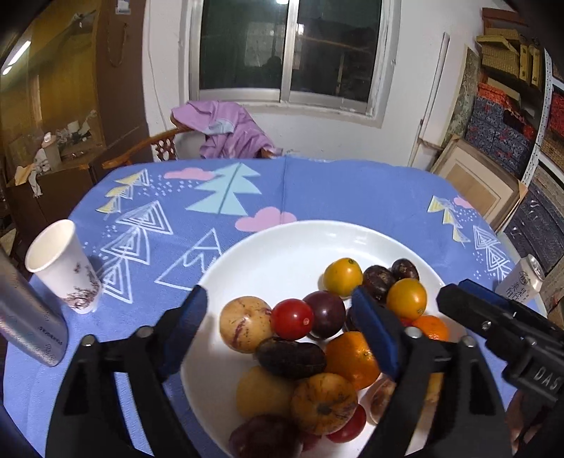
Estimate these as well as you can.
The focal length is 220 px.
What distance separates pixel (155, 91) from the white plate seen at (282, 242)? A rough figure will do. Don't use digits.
one hundred twenty-five centimetres
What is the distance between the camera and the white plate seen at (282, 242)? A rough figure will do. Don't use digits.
twenty-three centimetres
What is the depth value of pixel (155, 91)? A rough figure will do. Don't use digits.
eighty-eight centimetres
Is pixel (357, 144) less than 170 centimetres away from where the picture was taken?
yes
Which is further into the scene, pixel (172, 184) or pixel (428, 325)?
pixel (172, 184)
